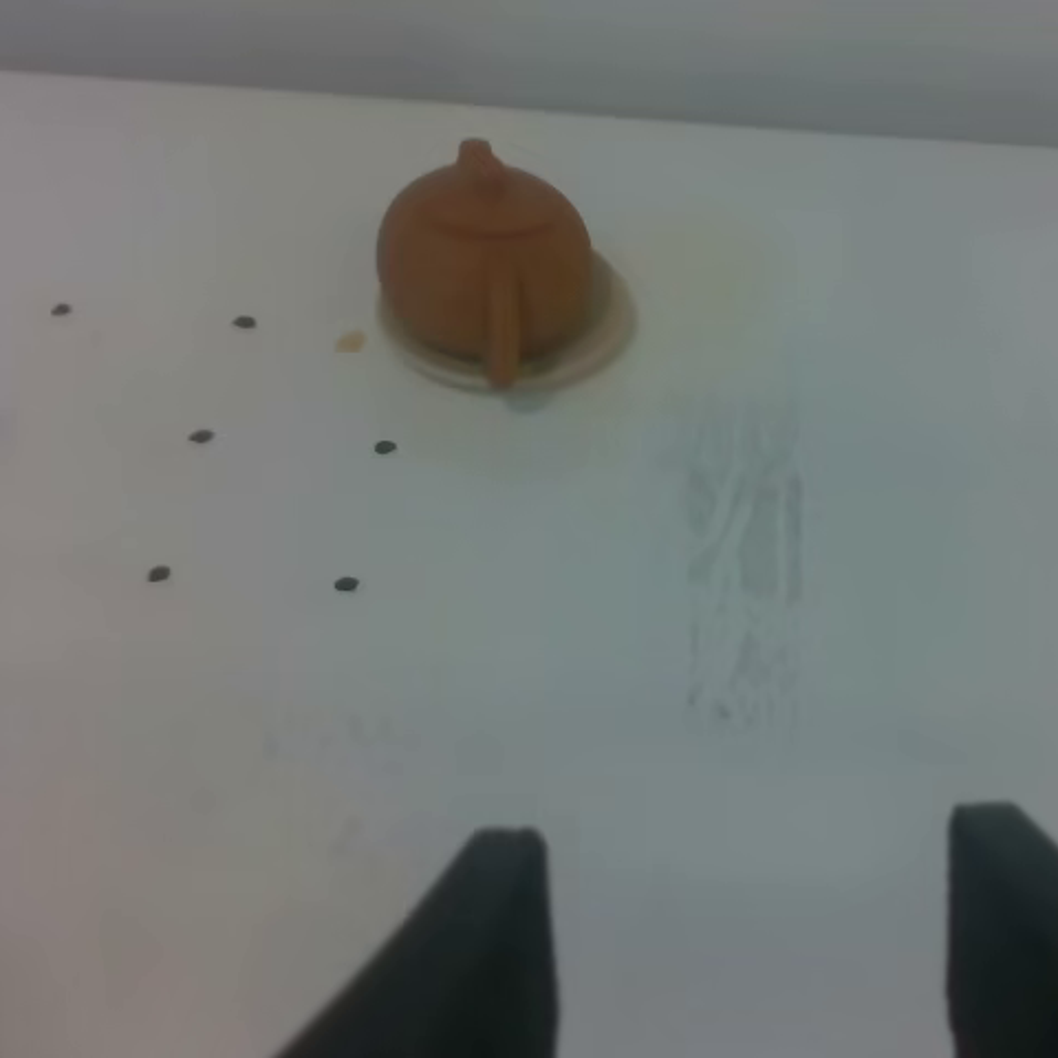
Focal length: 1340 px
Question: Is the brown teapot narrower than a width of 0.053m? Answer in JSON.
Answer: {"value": false}

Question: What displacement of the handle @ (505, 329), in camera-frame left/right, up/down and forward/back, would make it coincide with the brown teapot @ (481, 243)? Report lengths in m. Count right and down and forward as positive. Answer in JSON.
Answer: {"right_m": -0.009, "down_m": -0.034, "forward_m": -0.001}

